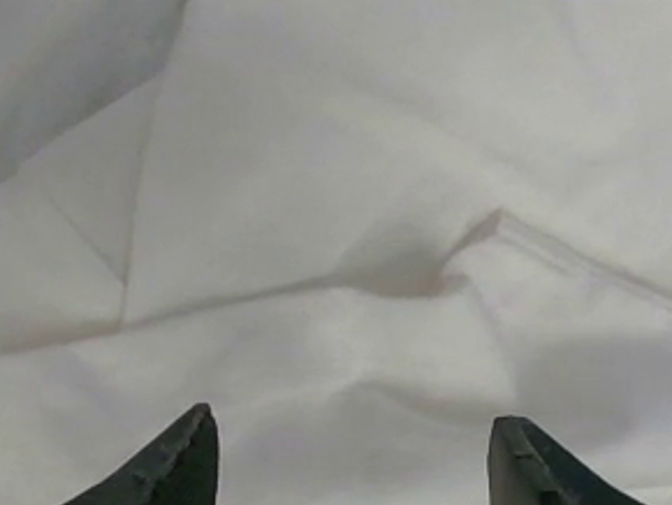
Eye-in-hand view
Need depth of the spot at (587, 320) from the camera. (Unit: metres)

0.258 metres

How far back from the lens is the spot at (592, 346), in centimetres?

26.0 centimetres

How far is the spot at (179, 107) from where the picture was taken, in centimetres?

20.7 centimetres

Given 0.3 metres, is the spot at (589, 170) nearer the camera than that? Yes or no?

Yes

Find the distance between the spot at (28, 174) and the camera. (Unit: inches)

7.8 inches

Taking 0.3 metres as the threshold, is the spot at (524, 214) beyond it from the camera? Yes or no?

No

